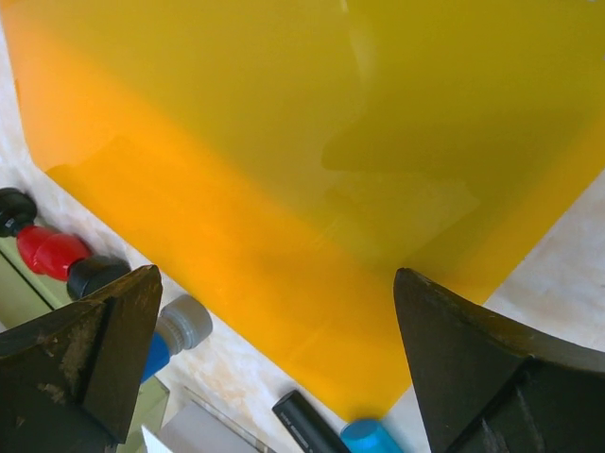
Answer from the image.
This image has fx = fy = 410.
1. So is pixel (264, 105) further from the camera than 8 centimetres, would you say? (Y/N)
Y
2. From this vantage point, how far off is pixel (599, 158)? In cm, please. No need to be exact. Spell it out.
twelve centimetres
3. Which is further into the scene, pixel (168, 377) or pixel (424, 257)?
pixel (168, 377)
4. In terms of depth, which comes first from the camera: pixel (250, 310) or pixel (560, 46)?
pixel (560, 46)
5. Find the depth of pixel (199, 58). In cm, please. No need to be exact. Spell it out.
seventeen centimetres
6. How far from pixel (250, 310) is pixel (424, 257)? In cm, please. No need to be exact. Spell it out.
eleven centimetres
